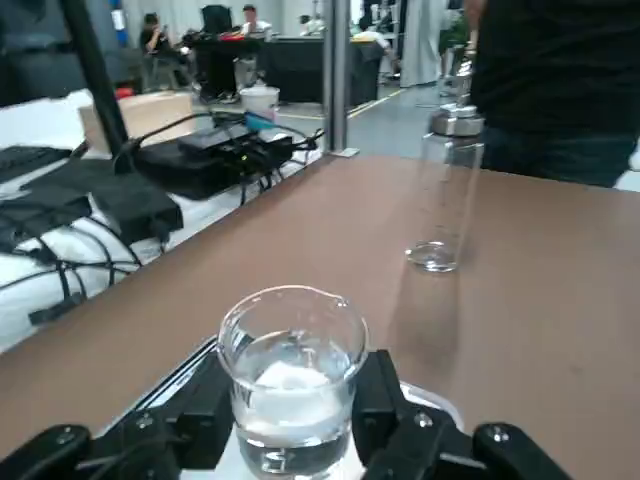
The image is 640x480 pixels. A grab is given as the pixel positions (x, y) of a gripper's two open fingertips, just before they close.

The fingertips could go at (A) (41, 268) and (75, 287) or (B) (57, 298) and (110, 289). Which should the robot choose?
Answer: A

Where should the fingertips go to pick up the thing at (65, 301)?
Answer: [[43, 283], [81, 276]]

